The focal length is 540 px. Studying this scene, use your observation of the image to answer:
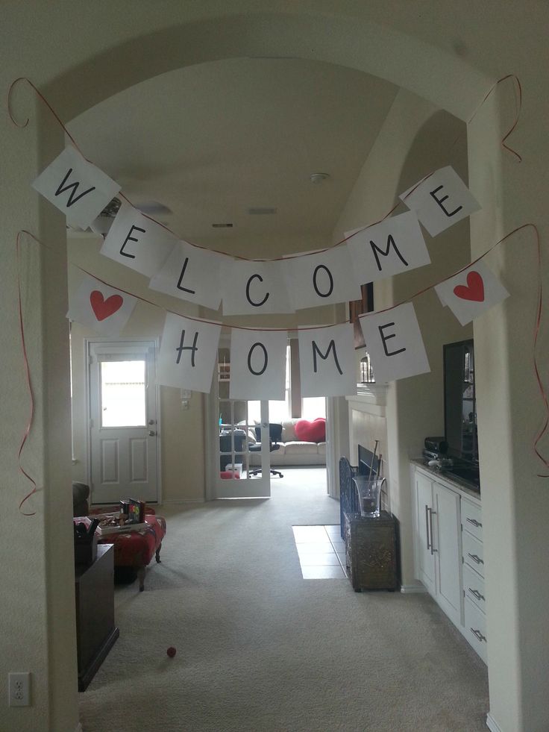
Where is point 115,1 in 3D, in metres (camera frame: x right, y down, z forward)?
(-0.53, -1.21, 1.80)

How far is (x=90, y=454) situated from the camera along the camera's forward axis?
6.20 m

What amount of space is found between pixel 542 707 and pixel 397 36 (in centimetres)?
226

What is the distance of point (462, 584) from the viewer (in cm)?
263

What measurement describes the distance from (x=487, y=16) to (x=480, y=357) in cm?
116

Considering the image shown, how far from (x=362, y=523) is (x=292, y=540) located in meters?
1.33

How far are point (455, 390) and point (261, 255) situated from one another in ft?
11.9

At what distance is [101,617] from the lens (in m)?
2.75

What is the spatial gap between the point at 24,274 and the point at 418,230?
1.34 meters

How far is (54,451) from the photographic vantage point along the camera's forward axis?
72.2 inches

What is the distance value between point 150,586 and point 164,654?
38.4 inches

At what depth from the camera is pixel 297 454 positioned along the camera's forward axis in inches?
341

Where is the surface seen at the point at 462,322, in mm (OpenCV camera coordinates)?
(616, -142, 1770)

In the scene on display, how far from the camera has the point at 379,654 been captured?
2.65 meters

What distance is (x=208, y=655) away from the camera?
8.80 feet

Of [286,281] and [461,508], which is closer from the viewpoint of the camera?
[286,281]

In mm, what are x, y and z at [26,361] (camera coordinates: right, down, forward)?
(-815, -15, 1778)

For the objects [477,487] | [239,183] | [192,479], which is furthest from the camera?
[192,479]

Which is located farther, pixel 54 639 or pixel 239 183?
pixel 239 183

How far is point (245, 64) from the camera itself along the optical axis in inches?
112

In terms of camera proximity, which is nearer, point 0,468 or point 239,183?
point 0,468

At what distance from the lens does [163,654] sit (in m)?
2.71

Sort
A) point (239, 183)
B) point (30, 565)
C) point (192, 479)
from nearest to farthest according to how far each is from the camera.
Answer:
point (30, 565) < point (239, 183) < point (192, 479)
